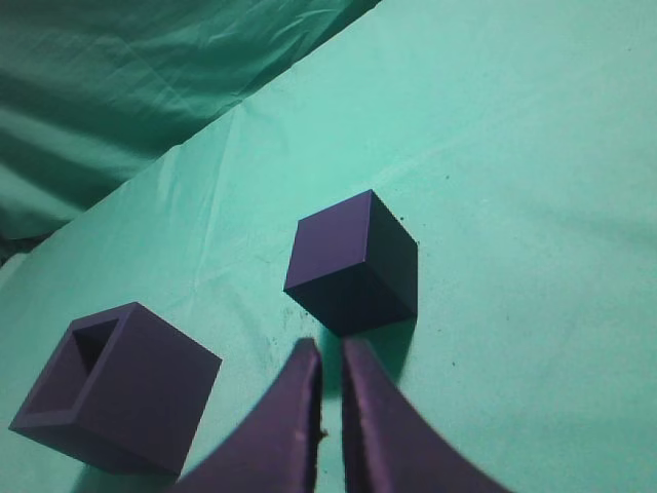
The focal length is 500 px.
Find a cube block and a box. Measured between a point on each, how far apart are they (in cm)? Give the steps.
Cube block: at (351, 263), depth ≈ 25.4 cm
Box: at (118, 385), depth ≈ 29.2 cm
Offset in the image plane ≈ 15.1 cm
Depth offset = 29.2 − 25.4 = 3.8 cm
Total distance = √(offset in the image plane² + depth offset²) = √(15.1² + 3.8²) = 15.6 cm
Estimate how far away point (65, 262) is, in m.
0.757
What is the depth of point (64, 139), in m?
0.792
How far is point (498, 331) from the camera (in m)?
0.243
